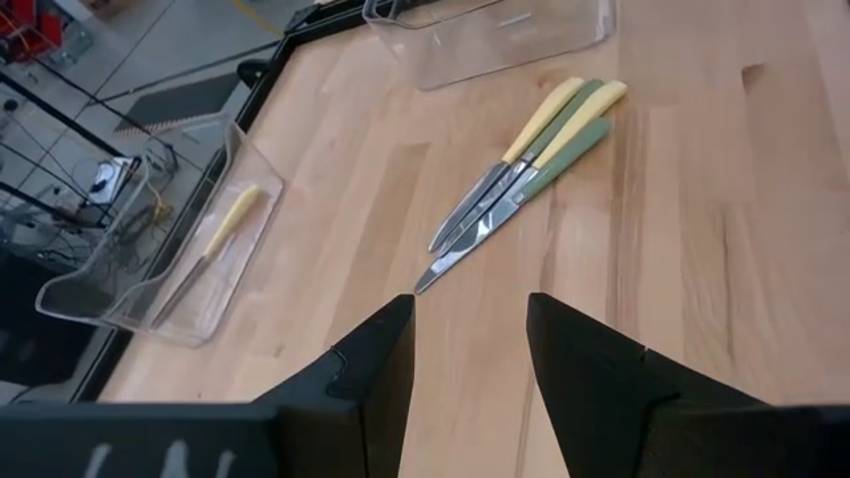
finger-to-yellow handle at (565, 90) gap: 14.3 inches
the green-handled knife at (538, 178) L-R distance from jaws: right by 3.3 inches
the green-handled knife at (538, 178) forward distance from tips along the approach axis: 10.8 inches
